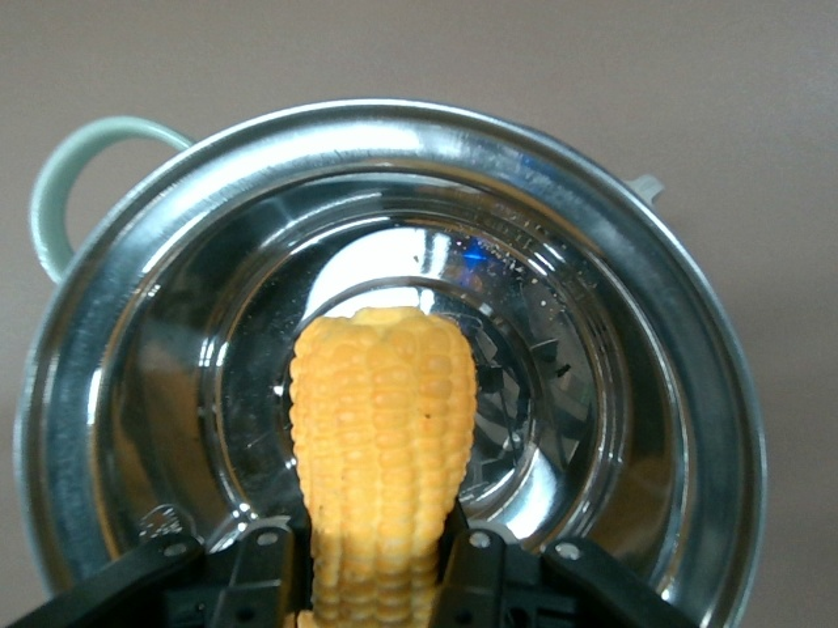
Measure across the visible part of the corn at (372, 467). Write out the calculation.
True size ≈ 4.1 cm
Opposite edges: (297, 468), (466, 466)
Size in pixels = √((466 − 297)² + (468 − 466)²) = 169 px
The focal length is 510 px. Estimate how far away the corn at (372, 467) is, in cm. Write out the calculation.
Distance from the camera = focal length × true size / size in pixels = 510 × 4.1 / 169 = 12.4 cm
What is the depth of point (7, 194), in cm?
30.8
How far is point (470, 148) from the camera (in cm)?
14.8
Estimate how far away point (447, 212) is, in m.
0.21
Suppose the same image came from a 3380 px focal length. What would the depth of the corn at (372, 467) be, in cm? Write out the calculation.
Distance from the camera = focal length × true size / size in pixels = 3380 × 4.1 / 169 = 82.0 cm
